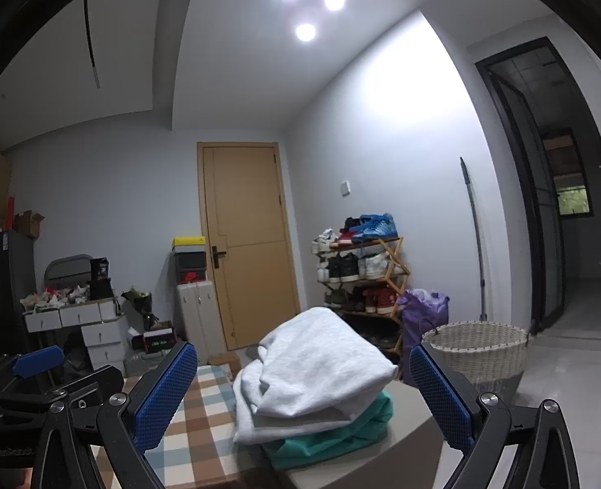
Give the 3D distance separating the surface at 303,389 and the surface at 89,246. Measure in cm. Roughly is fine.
243 centimeters
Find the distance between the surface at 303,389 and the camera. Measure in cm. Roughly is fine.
32 centimeters
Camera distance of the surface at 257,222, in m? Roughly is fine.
2.56 meters
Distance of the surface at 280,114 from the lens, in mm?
2447 millimeters
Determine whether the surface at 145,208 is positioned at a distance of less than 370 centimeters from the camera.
Yes
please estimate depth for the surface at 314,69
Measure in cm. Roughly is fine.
178 centimeters
